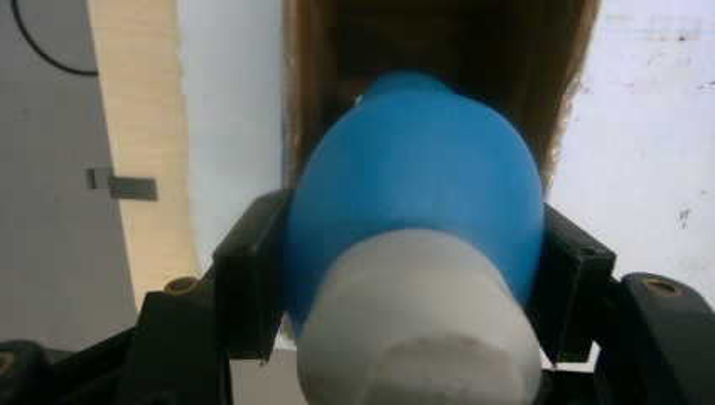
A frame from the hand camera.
1. Estimate the camera's range to the spot at pixel (x=29, y=203).
102.7 centimeters
2. Report the depth value at the spot at pixel (x=668, y=37).
26.0 centimeters
3. The spot at pixel (x=505, y=68) closer than the spot at pixel (x=451, y=191)? (yes/no)
no
4. Camera-to-spot at pixel (x=289, y=113) range?
13.1 centimeters
5. Next, the distance between the spot at pixel (x=289, y=113) and the spot at pixel (x=668, y=37).
29.1 centimeters
